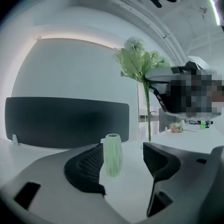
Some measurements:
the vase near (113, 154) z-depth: 0.15m
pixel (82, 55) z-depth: 0.47m
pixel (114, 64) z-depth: 0.58m
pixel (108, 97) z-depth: 0.54m
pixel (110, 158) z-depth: 0.15m
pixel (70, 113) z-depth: 0.28m
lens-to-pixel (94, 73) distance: 0.50m
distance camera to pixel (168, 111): 0.12m
